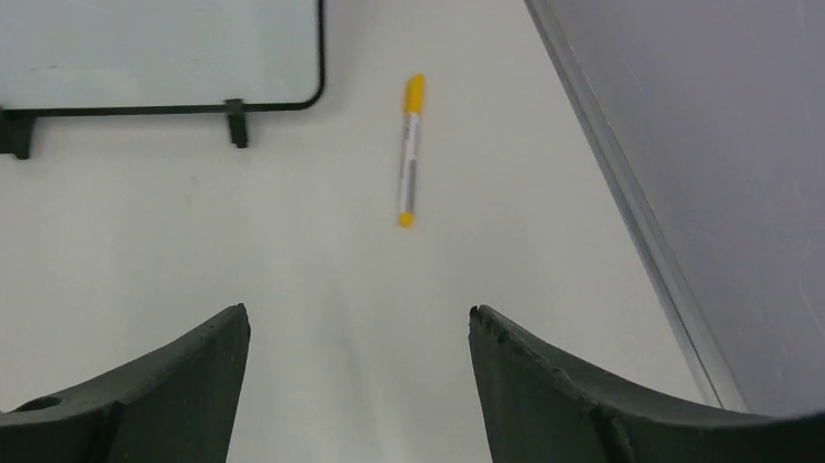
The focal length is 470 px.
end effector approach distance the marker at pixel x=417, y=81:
28.7 cm.
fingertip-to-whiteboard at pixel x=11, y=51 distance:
30.8 cm.
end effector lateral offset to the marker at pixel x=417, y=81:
Right 4.8 cm.
